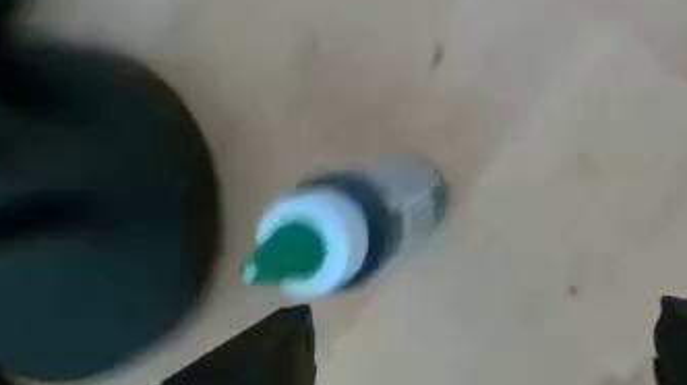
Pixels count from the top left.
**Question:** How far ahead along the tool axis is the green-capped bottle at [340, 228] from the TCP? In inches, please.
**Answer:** 2.4 inches

